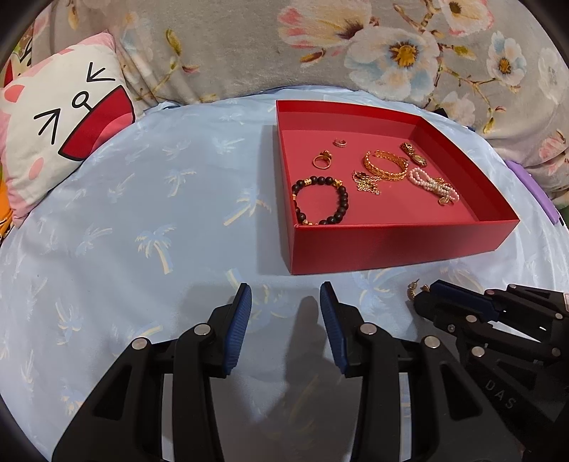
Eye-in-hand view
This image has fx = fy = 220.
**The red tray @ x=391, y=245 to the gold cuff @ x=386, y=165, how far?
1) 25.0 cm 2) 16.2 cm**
2

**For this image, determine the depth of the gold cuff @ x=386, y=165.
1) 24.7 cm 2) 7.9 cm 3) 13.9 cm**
1

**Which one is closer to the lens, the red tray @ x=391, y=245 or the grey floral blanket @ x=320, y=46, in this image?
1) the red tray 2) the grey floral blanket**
1

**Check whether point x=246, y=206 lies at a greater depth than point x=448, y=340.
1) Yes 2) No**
1

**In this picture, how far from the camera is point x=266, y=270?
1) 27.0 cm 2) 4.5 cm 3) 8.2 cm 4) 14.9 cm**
4

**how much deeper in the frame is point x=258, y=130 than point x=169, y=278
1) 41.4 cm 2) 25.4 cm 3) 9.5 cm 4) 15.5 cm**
4

